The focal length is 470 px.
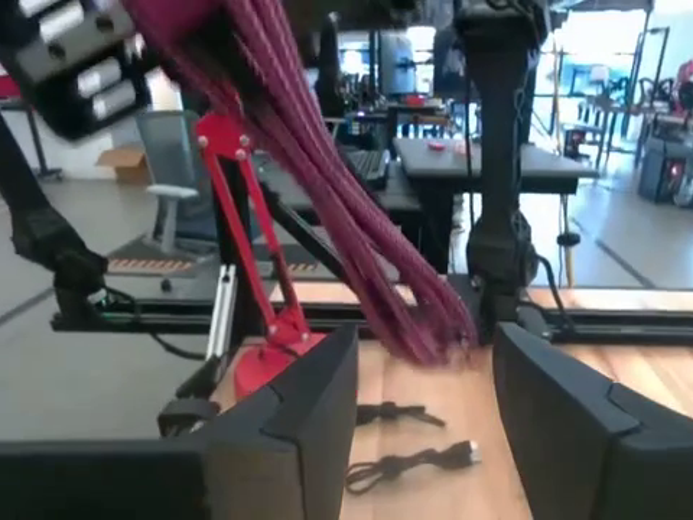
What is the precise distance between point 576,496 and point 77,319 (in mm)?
758

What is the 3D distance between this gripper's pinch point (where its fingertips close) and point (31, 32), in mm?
176

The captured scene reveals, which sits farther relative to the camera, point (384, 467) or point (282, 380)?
point (384, 467)

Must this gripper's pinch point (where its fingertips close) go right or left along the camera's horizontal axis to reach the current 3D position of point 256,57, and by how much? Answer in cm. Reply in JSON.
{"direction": "left", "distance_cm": 4.1}

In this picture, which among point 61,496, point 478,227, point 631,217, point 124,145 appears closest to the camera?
point 61,496

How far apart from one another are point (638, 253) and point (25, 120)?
19.363 feet

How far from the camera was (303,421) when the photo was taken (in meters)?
0.062

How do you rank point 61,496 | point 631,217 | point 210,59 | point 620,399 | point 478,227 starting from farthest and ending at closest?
1. point 631,217
2. point 478,227
3. point 210,59
4. point 620,399
5. point 61,496

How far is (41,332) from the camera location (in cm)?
240.0

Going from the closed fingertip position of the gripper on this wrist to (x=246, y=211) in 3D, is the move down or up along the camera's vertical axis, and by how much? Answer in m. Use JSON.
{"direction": "up", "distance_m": 0.072}

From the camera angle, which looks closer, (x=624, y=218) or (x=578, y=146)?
(x=624, y=218)

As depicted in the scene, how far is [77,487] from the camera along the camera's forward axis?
0.122ft

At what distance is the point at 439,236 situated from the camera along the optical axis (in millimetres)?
1142

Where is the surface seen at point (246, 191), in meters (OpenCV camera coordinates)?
(-0.106, -0.073, 0.516)

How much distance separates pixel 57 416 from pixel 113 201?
306.7 centimetres

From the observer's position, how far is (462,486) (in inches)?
16.31

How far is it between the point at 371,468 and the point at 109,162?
548.9 cm

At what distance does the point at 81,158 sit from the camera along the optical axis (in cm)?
524.6

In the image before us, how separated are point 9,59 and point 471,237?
0.515m

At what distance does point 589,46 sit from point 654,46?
0.618m

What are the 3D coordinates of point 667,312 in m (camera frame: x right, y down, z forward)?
(0.483, 0.079, 0.662)

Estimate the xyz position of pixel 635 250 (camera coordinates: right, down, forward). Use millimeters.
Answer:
(2133, -69, 3273)

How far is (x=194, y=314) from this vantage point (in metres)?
0.711

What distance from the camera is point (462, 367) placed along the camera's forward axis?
584mm

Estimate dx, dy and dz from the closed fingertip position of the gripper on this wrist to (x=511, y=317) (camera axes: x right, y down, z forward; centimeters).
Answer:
(21.2, 6.0, 53.0)

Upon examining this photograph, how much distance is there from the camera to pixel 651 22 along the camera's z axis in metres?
4.459

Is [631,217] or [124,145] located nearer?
[631,217]
